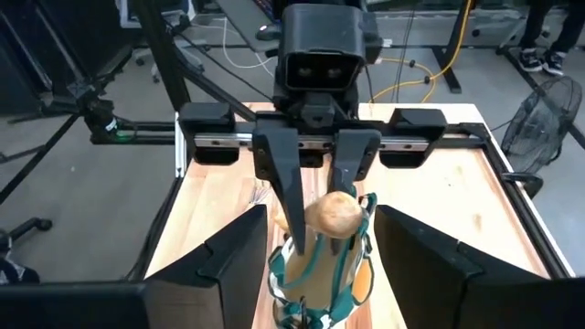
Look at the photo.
Q1. Between the bag at pixel (319, 280) and the point at (182, 101), what's the distance? Round it.
A1. 20 inches

Q2. I wonder if the bag at pixel (319, 280) is further away from the camera than the point at (503, 116).
A2. no

Q3. Give the 3D distance separating the point at (183, 144) and the point at (122, 228). Round it.
A3. 46 inches

Q4. From this vantage point, how far off is the point at (183, 144)? Round it.
A4. 28 inches

Q5. Distance, the point at (503, 116) to the point at (252, 25)? Round it.
A5. 76 inches

Q6. I want to know how far the point at (252, 25) is from the camera. Round it.
A6. 44 inches

